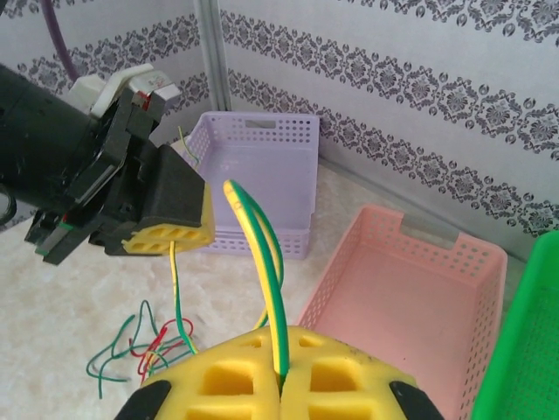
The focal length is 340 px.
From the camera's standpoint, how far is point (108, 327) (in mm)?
493

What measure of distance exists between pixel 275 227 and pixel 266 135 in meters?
0.252

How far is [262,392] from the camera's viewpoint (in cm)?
6.2

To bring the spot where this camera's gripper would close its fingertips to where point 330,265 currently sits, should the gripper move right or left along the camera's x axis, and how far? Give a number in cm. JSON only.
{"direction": "right", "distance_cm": 6.7}

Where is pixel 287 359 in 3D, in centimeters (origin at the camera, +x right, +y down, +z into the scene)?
(0.2, 3.0, 7.0)

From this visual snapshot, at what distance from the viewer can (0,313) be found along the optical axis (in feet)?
1.681

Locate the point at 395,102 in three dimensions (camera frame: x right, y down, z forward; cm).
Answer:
(19.9, -19.1, 59.1)

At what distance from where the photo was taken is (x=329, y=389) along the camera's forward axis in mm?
73

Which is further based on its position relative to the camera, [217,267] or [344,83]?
[344,83]

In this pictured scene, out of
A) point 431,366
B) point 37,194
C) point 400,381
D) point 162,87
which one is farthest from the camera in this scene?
point 431,366

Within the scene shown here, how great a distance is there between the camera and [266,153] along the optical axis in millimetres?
774

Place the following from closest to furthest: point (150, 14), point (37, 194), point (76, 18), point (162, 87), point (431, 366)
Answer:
point (37, 194), point (162, 87), point (431, 366), point (76, 18), point (150, 14)

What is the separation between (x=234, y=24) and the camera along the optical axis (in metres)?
0.760

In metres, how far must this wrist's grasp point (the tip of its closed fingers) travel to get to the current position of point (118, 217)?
0.121

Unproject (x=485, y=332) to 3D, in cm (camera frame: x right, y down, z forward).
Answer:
(25.1, 14.4, 41.5)

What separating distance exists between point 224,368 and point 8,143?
14.6cm

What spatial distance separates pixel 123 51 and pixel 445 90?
616mm

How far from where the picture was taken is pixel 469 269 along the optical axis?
1.663 feet

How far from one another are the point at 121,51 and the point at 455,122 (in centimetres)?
64.6

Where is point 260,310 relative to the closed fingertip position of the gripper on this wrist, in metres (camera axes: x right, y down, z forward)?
(-0.029, 0.107, 0.413)

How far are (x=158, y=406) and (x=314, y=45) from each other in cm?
68.9

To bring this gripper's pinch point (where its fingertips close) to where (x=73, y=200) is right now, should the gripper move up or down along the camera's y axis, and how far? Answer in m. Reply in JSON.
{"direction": "up", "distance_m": 0.042}

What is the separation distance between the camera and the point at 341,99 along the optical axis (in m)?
0.667

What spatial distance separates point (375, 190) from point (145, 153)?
0.569 metres

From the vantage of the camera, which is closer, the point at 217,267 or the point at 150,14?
the point at 217,267

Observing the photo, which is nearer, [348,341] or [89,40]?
[348,341]

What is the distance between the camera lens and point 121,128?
0.524 ft
